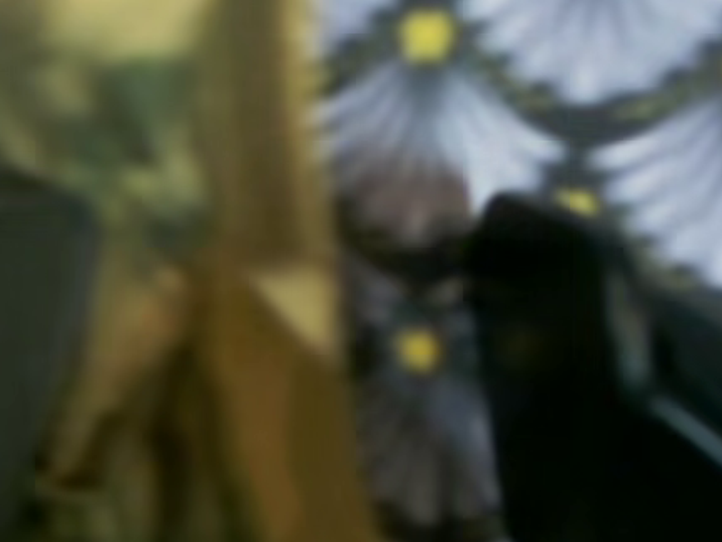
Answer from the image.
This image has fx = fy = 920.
> So how far is the spot at pixel [214, 86] from the spot at pixel [721, 301] (centimeters)?
I get 6.4 centimetres.
> What's the camera's distance to the spot at pixel [162, 327] (centimeters)?
Estimated at 10.4 centimetres.
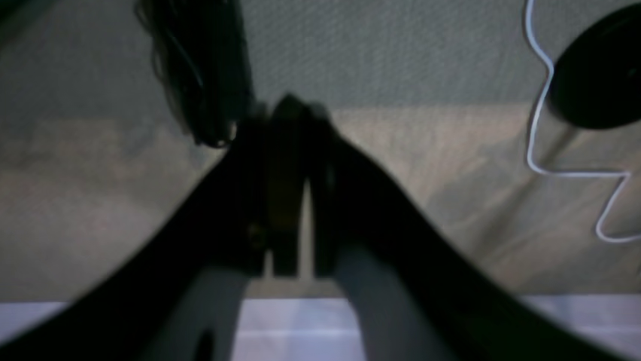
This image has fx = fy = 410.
> So how far is the spot at pixel [565, 51] from the spot at pixel [560, 71] (centimeters)?
I get 1.8 centimetres.
> What's the camera's distance to the spot at pixel [282, 1] (centimeters)?
Estimated at 30.7 centimetres.
